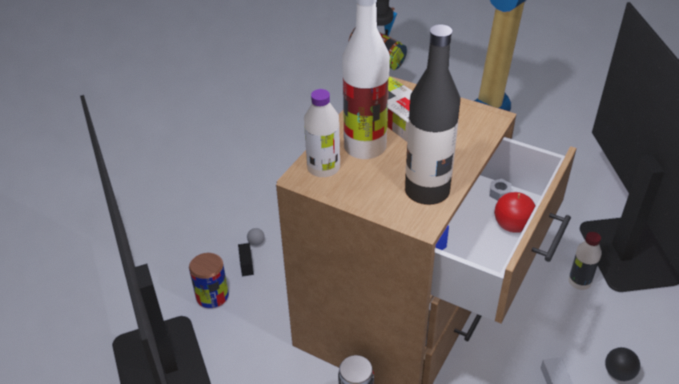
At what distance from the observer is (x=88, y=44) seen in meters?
2.46

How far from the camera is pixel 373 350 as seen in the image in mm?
1419

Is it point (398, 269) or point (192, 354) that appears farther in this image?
point (192, 354)

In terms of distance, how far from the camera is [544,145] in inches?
80.30

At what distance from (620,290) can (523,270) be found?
531mm

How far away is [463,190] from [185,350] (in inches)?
27.51

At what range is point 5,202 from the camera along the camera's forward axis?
6.266 feet

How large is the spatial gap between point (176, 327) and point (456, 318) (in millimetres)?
594

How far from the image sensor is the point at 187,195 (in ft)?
6.29

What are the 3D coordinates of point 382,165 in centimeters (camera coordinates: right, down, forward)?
(7.4, -4.6, 128.9)

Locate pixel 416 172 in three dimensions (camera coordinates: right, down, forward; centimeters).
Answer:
(12.2, -3.1, 117.6)

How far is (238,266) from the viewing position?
1735 mm

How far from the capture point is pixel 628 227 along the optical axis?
1.66 meters

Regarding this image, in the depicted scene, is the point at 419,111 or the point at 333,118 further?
the point at 333,118

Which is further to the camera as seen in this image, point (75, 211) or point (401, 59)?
point (401, 59)

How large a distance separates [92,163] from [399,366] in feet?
3.51

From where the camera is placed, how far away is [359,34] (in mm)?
1160

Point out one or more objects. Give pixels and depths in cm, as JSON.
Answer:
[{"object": "ball", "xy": [255, 237], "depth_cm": 175.3}, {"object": "nut", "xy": [497, 186], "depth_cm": 144.6}]
